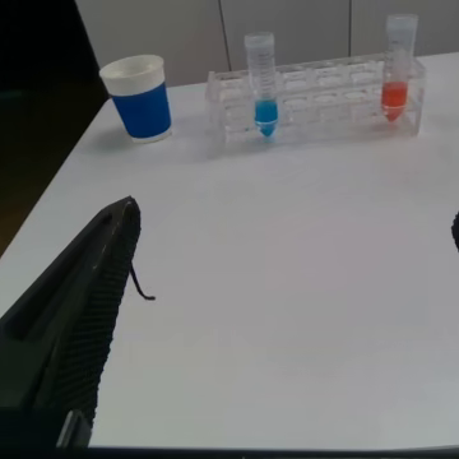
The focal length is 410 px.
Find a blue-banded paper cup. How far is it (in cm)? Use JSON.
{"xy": [133, 77], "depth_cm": 47.0}
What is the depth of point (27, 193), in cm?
199.8
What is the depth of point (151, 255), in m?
0.369
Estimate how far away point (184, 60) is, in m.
1.309
